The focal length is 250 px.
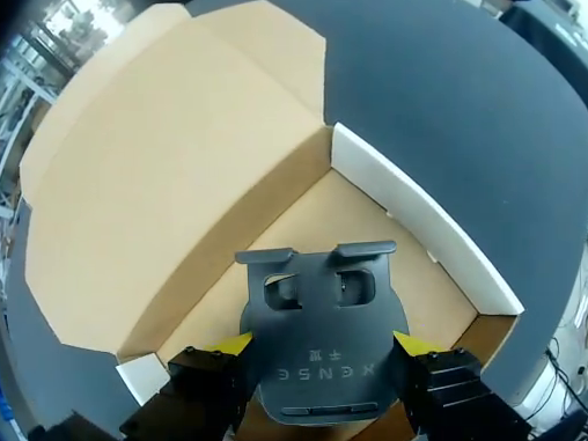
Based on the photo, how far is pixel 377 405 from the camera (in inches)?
3.28

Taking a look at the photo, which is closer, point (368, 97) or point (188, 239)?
point (188, 239)

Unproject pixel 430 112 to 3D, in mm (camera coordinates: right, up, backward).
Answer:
(105, 91, -161)

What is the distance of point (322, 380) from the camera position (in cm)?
8.9

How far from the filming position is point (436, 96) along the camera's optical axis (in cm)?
16.4

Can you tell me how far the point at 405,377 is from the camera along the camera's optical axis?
7.3cm

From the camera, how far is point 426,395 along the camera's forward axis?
0.178 ft

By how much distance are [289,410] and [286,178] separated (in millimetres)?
119

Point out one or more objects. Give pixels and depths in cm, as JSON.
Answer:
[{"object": "dark grey metal phone stand", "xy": [321, 310], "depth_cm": 9.7}]

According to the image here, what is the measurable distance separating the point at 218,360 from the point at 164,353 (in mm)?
109

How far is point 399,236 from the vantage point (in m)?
0.140

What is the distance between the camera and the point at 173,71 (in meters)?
0.114

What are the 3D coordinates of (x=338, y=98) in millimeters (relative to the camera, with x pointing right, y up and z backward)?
(32, 97, -173)

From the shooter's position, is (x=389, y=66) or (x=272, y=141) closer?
(x=272, y=141)

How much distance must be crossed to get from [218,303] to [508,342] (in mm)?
212

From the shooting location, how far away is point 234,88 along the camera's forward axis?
11.7 centimetres

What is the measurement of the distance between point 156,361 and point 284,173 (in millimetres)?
158

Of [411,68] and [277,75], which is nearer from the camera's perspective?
[277,75]
